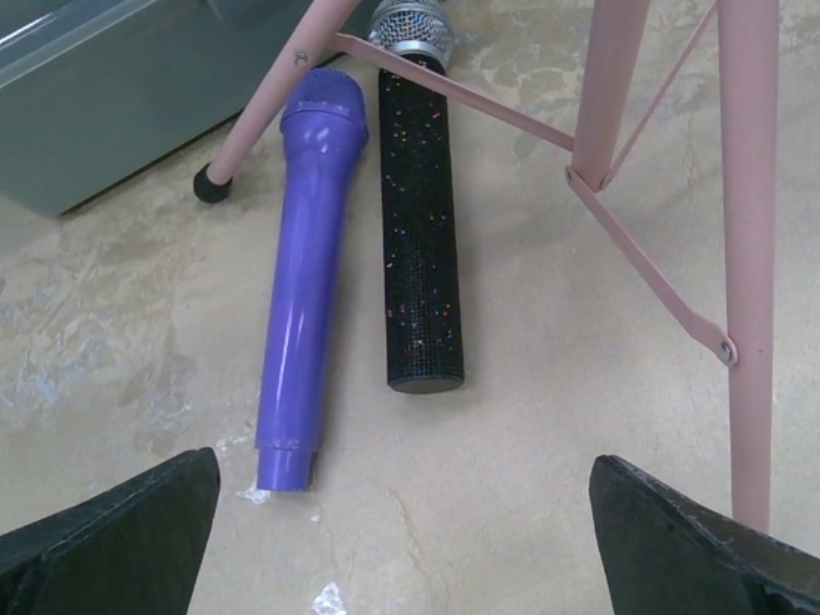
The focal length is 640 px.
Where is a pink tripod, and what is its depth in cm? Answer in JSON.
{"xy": [739, 345], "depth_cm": 20.3}
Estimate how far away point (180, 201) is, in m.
0.395
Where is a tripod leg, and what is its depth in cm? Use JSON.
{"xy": [752, 186], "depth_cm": 17.4}
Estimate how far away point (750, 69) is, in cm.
15.8
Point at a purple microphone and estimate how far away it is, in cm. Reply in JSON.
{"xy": [323, 115], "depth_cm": 34.6}
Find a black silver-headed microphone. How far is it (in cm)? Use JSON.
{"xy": [410, 30], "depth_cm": 35.6}
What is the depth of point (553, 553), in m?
0.312
